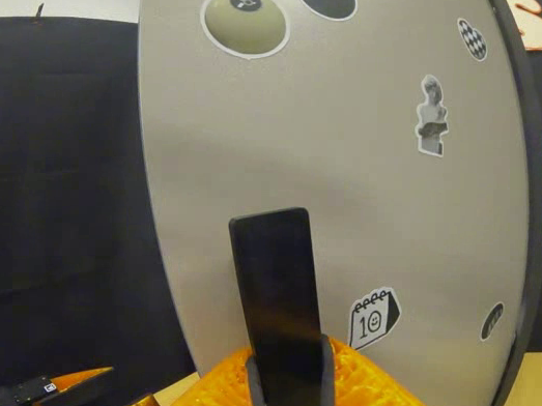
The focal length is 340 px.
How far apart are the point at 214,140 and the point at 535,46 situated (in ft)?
2.962

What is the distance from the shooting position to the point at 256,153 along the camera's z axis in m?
0.144

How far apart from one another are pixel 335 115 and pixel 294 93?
0.082 ft

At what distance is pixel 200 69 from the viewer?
0.129 meters

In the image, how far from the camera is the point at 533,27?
21.12 inches

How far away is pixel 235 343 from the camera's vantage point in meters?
0.132

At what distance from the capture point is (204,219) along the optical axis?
0.132m

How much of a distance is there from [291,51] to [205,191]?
0.091 m

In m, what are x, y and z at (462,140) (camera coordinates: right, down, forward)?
(0.139, -0.053, 0.209)

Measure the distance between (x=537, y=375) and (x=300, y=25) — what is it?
2.906 feet

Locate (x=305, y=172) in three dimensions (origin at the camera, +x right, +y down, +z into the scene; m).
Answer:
(0.016, -0.016, 0.154)

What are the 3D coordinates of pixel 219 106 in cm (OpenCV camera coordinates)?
(-2.3, -4.7, 13.5)

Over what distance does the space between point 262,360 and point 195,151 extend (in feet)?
0.317

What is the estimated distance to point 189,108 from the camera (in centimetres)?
12.8

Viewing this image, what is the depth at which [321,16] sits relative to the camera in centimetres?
15.7

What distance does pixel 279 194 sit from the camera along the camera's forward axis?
14.8cm

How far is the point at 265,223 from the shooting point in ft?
0.372
